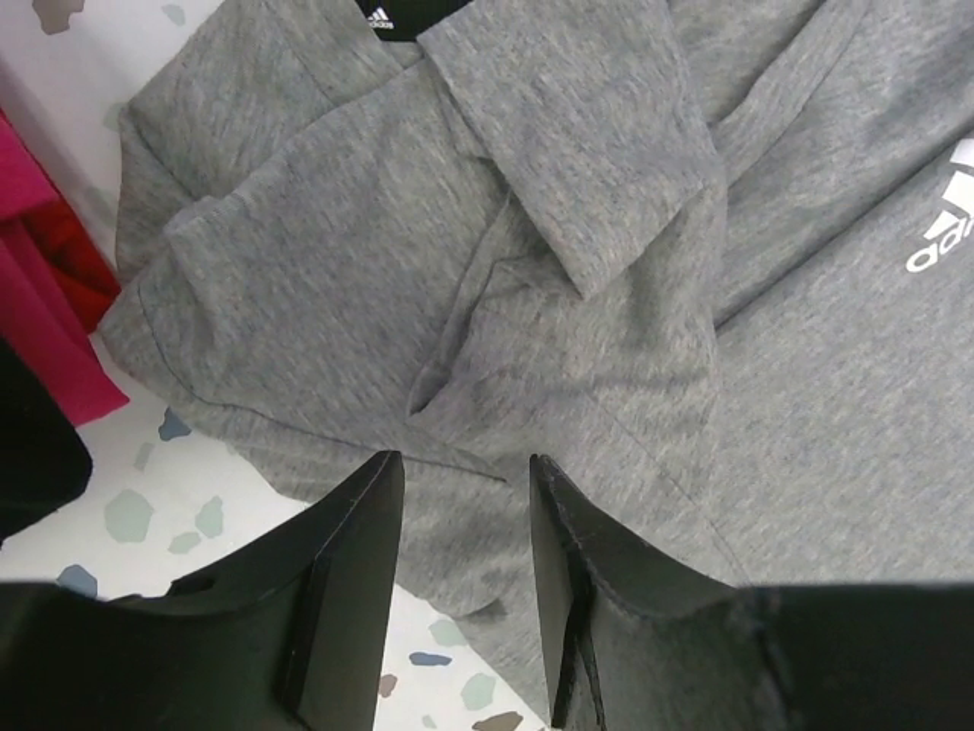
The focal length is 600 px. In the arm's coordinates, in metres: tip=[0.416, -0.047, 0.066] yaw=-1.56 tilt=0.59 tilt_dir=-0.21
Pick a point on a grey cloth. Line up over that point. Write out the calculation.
Grey cloth: at (472, 250)
Spot straight below the gripper: (450, 415)
Gap right in the picture ≈ 0.009 m
Gap up in the picture ≈ 0.050 m
Picture right, in the arm's axes = (cos(yaw), sin(yaw)) = (cos(-1.56), sin(-1.56)) = (0.011, -1.000)
Picture up, in the arm's axes = (-sin(yaw), cos(yaw)) = (1.000, 0.011)
Move = gap right * picture right + gap up * picture up = 0.009 * (0.011, -1.000) + 0.050 * (1.000, 0.011) = (0.050, -0.008) m
New position = tip + move = (0.416, -0.047) + (0.050, -0.008) = (0.466, -0.055) m
Length of the move = sqrt(0.050^2 + (-0.008)^2) = 0.051 m
Lined up before the move (within 0.02 m)? 0.051 >= 0.02, so no
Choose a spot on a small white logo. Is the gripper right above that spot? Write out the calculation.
Small white logo: at (951, 229)
Spot straight below the gripper: (450, 415)
Gap right in the picture ≈ 0.170 m
Gap up in the picture ≈ 0.057 m
Picture right, in the arm's axes = (cos(yaw), sin(yaw)) = (cos(-1.56), sin(-1.56)) = (0.011, -1.000)
Picture up, in the arm's axes = (-sin(yaw), cos(yaw)) = (1.000, 0.011)
Move = gap right * picture right + gap up * picture up = 0.170 * (0.011, -1.000) + 0.057 * (1.000, 0.011) = (0.059, -0.169) m
New position = tip + move = (0.416, -0.047) + (0.059, -0.169) = (0.475, -0.216) m
Length of the move = sqrt(0.059^2 + (-0.169)^2) = 0.179 m
Lined up (within 0.02 m)? 0.179 >= 0.02, so no
